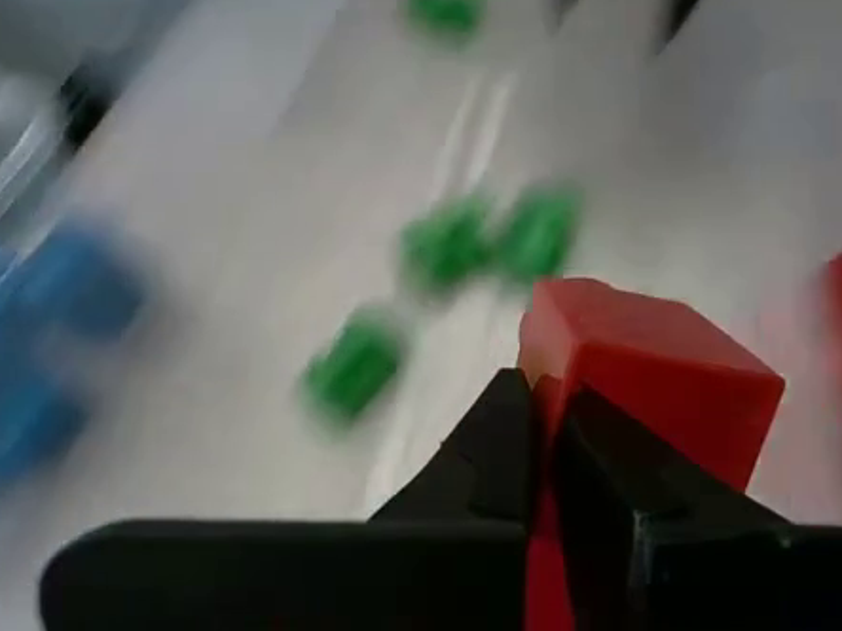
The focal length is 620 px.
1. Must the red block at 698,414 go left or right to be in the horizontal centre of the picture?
left
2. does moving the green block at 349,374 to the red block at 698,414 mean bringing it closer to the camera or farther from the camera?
closer
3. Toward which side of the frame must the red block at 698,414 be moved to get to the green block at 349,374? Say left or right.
left
